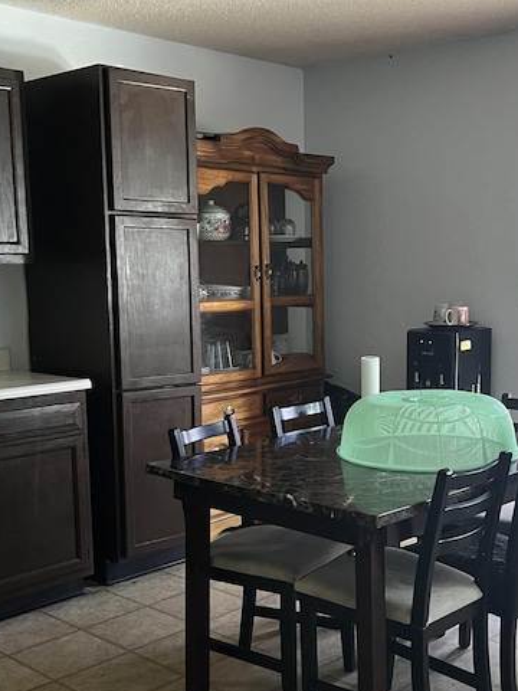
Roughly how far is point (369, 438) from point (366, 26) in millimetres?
2422

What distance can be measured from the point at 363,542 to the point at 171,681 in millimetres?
1119

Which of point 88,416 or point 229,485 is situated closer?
point 229,485

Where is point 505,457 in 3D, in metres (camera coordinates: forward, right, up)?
(2.37, 0.64, -0.29)

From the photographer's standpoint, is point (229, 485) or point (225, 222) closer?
point (229, 485)

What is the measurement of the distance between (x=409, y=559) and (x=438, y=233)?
8.11 ft

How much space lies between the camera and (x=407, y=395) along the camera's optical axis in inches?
110

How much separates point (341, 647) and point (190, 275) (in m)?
1.76

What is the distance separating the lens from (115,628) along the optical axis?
3499mm

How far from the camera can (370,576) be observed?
89.2 inches

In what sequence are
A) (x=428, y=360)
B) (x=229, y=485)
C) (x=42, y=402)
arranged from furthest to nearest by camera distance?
(x=428, y=360), (x=42, y=402), (x=229, y=485)

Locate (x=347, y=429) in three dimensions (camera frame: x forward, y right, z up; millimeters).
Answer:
(2813, 271, -258)

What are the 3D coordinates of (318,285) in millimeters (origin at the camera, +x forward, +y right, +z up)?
(5021, 325, 319)

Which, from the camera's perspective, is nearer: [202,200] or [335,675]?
[335,675]

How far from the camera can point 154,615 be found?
362 cm

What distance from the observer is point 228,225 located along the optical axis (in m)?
4.66

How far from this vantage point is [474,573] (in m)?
2.64

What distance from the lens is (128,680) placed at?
3036mm

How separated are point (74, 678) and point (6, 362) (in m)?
1.59

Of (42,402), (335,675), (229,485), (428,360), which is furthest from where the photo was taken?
(428,360)

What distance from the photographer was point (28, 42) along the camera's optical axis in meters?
4.19

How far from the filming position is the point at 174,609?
12.0 feet

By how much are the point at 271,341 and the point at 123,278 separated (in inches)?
44.8
